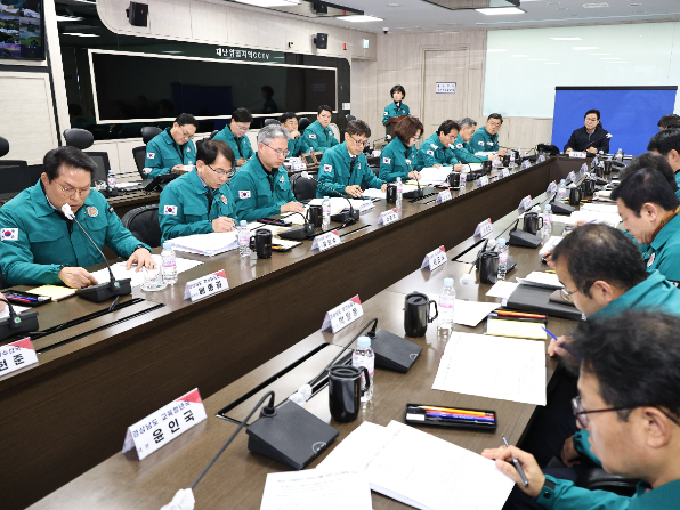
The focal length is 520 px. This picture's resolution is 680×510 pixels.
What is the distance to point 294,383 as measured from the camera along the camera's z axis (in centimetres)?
136

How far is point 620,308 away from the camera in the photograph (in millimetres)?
1293

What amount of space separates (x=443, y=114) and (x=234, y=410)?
9.69 meters

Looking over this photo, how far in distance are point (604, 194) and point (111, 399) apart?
3.78m

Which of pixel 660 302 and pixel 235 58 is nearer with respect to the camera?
pixel 660 302

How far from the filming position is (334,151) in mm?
4269

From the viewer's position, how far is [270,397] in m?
1.20

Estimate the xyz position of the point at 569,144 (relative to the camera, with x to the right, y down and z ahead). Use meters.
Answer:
(3.11, -1.50, 6.82)

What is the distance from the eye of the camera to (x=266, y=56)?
7818mm

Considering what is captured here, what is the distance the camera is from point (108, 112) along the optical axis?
5900 mm

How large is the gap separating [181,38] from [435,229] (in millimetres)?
4633

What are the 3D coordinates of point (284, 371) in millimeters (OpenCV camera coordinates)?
(-152, 322, 1436)

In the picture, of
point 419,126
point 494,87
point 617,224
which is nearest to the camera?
point 617,224

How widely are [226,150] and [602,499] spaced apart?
2353 mm

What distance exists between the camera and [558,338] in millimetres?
1535

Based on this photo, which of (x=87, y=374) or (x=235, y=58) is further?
(x=235, y=58)

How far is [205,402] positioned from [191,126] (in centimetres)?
409

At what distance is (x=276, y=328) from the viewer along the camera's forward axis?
2.35 meters

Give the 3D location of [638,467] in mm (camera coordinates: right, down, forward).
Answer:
(463, 329, 777)

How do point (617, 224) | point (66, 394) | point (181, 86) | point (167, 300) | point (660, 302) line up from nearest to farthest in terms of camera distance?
point (660, 302) → point (66, 394) → point (167, 300) → point (617, 224) → point (181, 86)

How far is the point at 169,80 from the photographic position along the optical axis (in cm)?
647

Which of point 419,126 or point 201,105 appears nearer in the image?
point 419,126

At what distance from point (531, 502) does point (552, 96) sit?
361 inches
